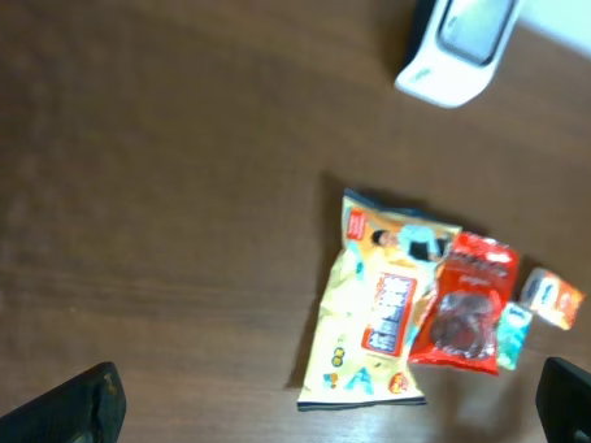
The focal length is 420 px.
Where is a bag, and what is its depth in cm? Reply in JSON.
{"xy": [377, 299], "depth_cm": 43.3}
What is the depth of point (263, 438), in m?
0.429
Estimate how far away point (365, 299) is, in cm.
43.1
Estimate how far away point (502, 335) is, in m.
0.499
